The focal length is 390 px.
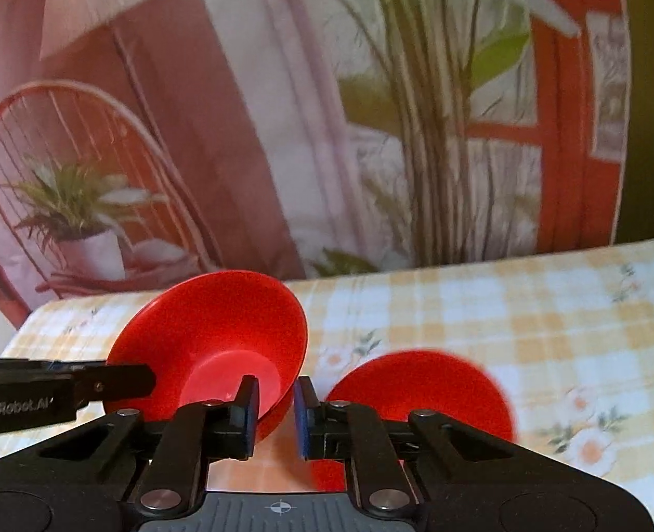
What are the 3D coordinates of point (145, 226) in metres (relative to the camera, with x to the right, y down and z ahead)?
(-0.245, -0.057, 0.489)

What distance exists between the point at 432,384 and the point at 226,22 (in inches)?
13.74

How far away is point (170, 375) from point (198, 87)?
0.30 m

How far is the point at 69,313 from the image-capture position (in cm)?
46.9

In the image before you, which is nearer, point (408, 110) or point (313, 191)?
point (408, 110)

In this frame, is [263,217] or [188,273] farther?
[188,273]

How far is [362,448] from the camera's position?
0.07m

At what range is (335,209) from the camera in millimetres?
432

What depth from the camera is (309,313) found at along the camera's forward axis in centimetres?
36.7

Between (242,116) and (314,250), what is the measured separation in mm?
184

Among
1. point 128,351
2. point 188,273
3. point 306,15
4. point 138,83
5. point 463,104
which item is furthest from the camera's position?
point 188,273

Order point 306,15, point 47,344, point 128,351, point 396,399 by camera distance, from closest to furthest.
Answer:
point 128,351 < point 396,399 < point 306,15 < point 47,344

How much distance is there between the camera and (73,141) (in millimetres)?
404

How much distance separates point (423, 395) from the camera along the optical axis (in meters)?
0.24

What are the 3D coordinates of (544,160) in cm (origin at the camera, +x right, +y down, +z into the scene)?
(22.0, -10.8, 33.7)

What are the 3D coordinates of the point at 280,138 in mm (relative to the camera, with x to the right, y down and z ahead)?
(-45, -132, 385)

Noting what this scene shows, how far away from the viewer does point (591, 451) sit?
0.20m

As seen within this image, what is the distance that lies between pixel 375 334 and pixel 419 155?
7.10 inches

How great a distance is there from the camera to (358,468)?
2.49 inches

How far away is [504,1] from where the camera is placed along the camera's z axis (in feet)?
0.83

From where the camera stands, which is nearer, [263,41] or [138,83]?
[263,41]

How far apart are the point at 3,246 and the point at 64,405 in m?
0.70

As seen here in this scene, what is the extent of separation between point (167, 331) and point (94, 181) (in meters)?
0.37
